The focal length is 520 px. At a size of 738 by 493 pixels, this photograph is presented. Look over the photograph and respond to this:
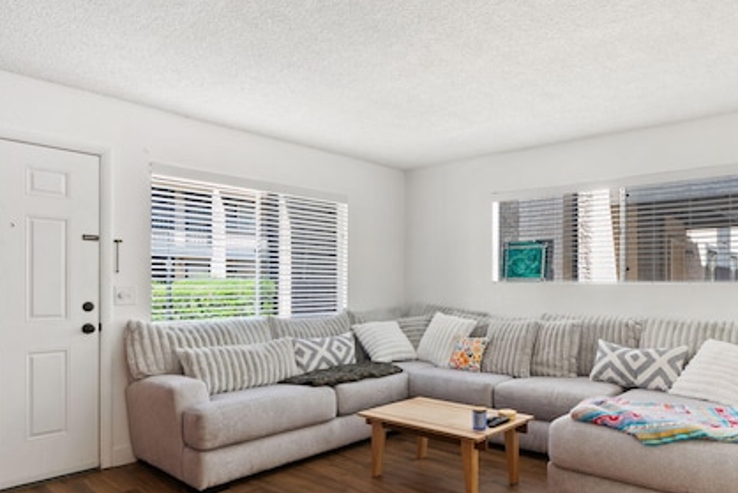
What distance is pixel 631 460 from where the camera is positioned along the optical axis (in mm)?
2197

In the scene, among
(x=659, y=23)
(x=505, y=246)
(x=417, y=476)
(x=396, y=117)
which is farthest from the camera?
(x=505, y=246)

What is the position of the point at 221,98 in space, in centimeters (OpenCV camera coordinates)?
(-95, -97, 374)

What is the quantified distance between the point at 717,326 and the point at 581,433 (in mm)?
1731

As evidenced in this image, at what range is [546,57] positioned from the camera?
286 centimetres

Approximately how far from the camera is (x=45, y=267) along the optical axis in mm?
3494

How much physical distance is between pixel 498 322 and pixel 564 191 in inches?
50.8

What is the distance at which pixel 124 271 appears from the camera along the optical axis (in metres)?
3.82

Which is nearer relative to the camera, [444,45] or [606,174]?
[444,45]

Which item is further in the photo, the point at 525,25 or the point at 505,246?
the point at 505,246

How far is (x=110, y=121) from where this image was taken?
3836 millimetres

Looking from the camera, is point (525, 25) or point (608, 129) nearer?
point (525, 25)

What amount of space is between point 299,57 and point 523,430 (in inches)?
99.0

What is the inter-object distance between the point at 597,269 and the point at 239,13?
10.7ft

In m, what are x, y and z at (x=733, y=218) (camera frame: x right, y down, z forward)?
(2.68, -0.21, 3.57)

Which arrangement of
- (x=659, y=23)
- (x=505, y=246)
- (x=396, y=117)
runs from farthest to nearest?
(x=505, y=246)
(x=396, y=117)
(x=659, y=23)

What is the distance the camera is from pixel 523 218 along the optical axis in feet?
15.8

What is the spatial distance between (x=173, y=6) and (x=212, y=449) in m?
2.26

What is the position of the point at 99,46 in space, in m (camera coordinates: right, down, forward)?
(-1.37, -1.02, 3.04)

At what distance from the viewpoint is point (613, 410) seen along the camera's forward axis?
2.42m

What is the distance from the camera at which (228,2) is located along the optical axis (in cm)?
251

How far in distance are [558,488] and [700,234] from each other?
93.9 inches

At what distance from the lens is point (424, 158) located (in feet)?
17.4
